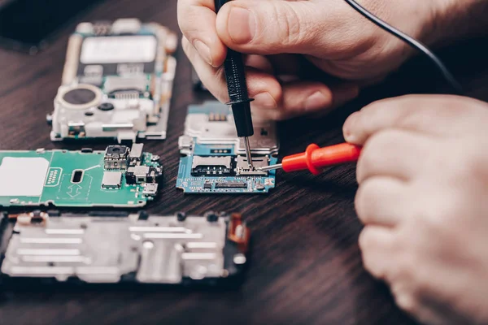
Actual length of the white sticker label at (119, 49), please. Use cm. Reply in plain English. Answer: About 3.8 cm, I think.
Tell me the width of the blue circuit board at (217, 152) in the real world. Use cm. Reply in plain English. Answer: Around 4.7 cm, I'd say.
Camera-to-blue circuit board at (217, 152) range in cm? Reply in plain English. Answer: Roughly 38.1 cm from the viewpoint.
